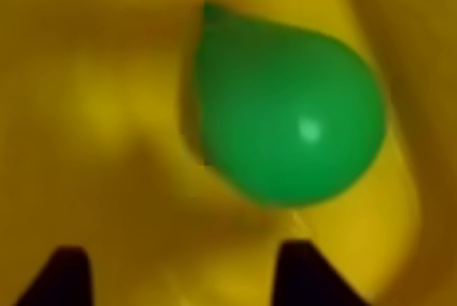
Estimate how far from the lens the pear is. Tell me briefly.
About 0.247m.
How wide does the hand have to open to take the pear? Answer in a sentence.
It's about 0.072m across.
